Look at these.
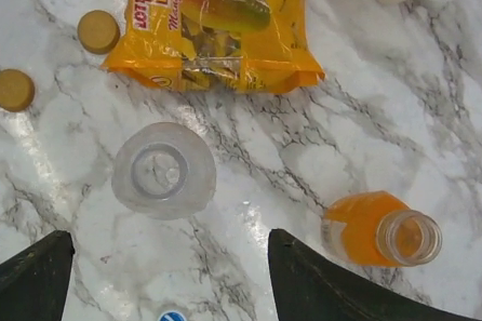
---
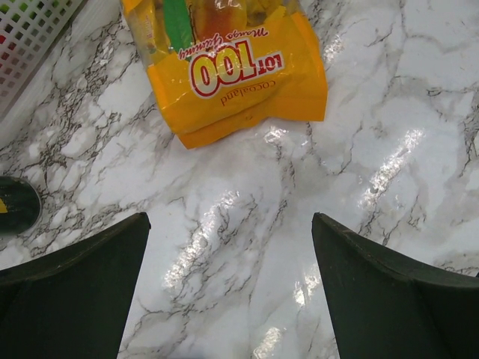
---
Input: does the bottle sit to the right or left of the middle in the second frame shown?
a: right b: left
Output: b
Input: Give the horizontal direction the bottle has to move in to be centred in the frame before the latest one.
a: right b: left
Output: b
